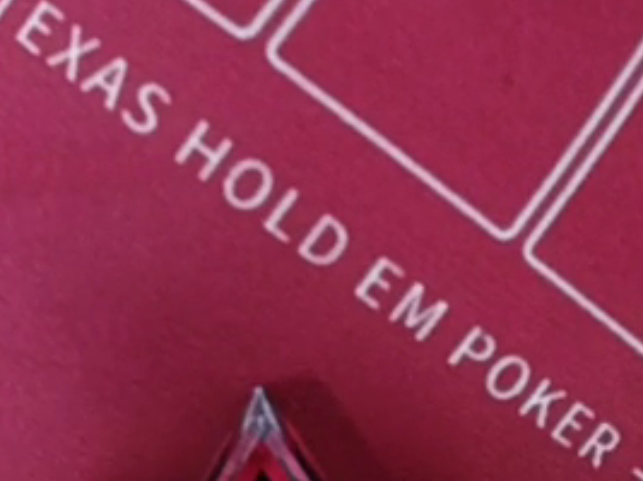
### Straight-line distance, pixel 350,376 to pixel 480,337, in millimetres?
16mm.

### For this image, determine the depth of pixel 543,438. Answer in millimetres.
99mm.

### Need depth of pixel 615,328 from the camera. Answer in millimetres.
98mm.

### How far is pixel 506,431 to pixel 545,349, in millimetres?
11mm.

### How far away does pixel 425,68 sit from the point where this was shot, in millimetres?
91mm.

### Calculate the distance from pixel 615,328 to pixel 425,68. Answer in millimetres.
39mm.

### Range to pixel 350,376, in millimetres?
96mm.

